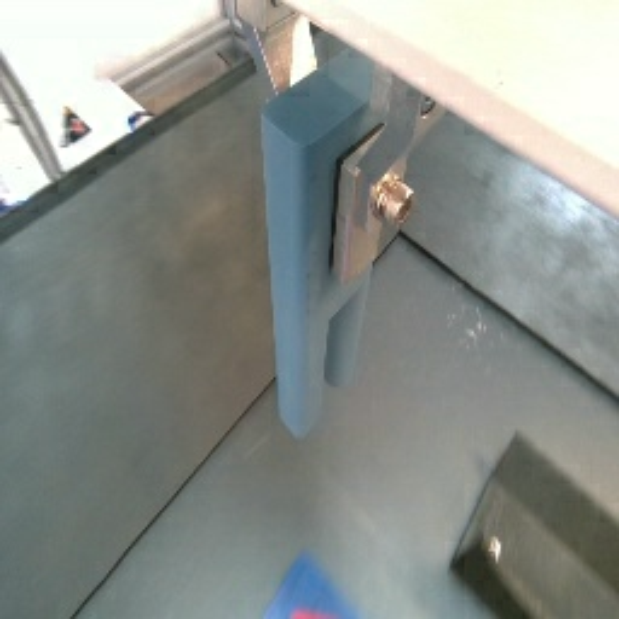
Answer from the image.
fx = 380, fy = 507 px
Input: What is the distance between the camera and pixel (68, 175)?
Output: It's about 31.0 cm away.
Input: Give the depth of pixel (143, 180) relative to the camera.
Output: The camera is 32.5 cm from pixel (143, 180).
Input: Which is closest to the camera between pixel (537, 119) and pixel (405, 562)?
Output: It looks like pixel (537, 119) is nearer.
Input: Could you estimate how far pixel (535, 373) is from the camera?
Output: I'd estimate 41.2 cm.
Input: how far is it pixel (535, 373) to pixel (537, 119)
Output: 41.7 cm or so.
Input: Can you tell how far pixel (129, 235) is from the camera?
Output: Pixel (129, 235) sits about 31.9 cm away.
